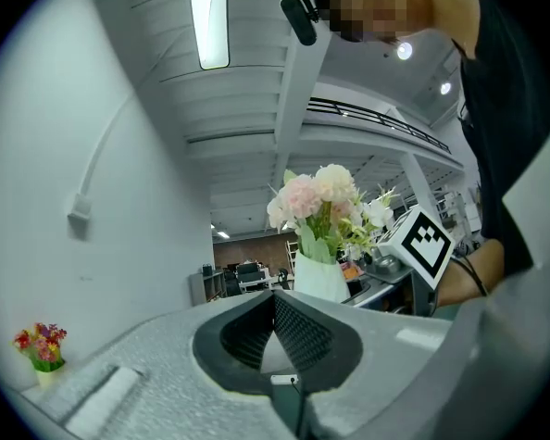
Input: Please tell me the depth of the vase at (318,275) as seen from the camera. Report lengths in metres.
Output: 0.15 meters
